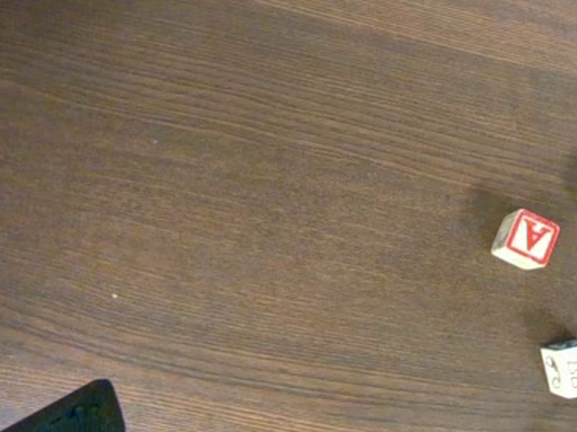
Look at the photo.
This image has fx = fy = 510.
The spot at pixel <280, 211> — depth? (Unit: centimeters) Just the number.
36.1
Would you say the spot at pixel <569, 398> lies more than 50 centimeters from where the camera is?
no
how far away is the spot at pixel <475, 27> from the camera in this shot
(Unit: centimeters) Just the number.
37.7
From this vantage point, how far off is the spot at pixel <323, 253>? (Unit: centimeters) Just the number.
35.3
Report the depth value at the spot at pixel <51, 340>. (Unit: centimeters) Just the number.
35.4
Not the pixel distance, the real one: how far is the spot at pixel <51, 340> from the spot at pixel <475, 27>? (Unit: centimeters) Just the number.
37.1
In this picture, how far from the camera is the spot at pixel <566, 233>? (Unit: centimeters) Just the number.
34.2
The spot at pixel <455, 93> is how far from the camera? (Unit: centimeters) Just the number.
36.8
